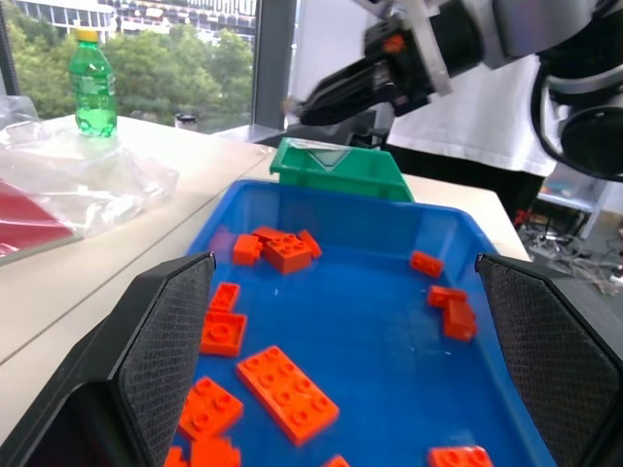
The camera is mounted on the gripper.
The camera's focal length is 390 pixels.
- Find out if pixel <30, 354> is farther than 39 centimeters from the camera
Yes or no?
- no
- whats closer to the camera pixel <573, 76> or pixel <233, 207>
- pixel <573, 76>
- Who's farther from the camera here, pixel <480, 261> or pixel <467, 64>?
- pixel <467, 64>
- What's the distance from my viewpoint to pixel <447, 328>, in cm? Roughly is fine.
- about 30 centimeters
- How long would a straight line from pixel <573, 76> to pixel <501, 315> be, in cm? Roughly is fine.
- about 27 centimeters
- So how far is pixel <467, 64> from pixel <480, 261>, in cm? Roughly is fine.
- about 21 centimeters
- Length of the straight line joining pixel <30, 354> and pixel <233, 207>, in cm? Roughly is fine.
- about 18 centimeters
- From the camera, how far is pixel <501, 315>, in cm? Roughly is fine.
- about 8 centimeters
